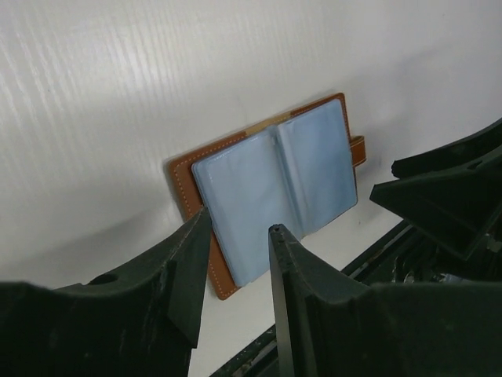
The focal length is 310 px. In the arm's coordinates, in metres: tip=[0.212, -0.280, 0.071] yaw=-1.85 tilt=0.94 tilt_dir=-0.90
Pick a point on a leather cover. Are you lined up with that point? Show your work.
Leather cover: at (180, 166)
Spot straight below the gripper: (191, 213)
Gap right in the image: about -0.006 m
Gap up in the image: about 0.028 m
Image right, in the arm's axes = (cos(yaw), sin(yaw)) = (cos(-1.85), sin(-1.85)) = (-0.276, -0.961)
Image up, in the arm's axes = (-sin(yaw), cos(yaw)) = (0.961, -0.276)
Move = gap right * image right + gap up * image up = -0.006 * (-0.276, -0.961) + 0.028 * (0.961, -0.276) = (0.029, -0.002) m
Goal = tip + move = (0.212, -0.280) + (0.029, -0.002) = (0.241, -0.282) m
Distance to move = sqrt(0.029^2 + (-0.002)^2) = 0.029 m
Lined up (within 0.02 m)? 0.029 >= 0.02, so no
